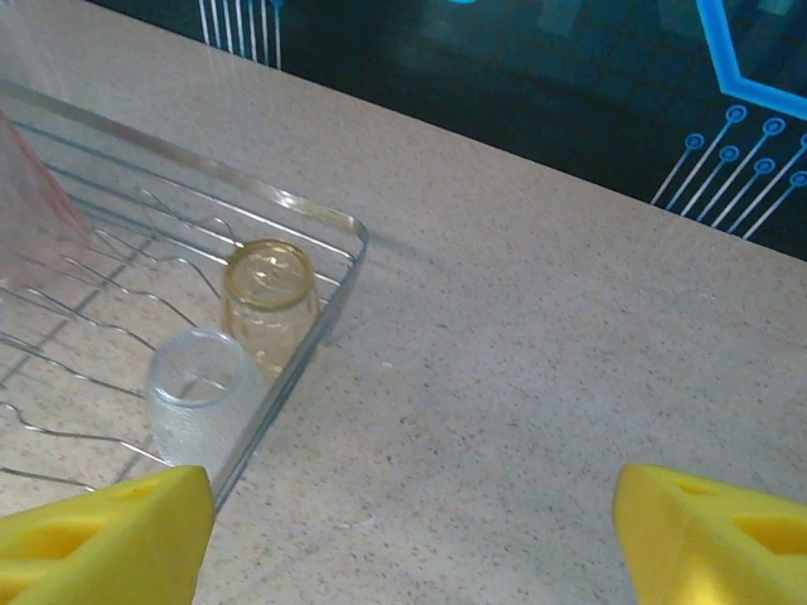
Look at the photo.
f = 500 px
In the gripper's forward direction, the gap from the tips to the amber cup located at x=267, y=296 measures 20.3 cm.
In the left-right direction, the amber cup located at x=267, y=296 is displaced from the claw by 8.6 cm to the left.
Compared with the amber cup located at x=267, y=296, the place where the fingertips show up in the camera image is lower.
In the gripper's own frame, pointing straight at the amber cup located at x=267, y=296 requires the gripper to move down.
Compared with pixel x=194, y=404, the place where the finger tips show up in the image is lower.
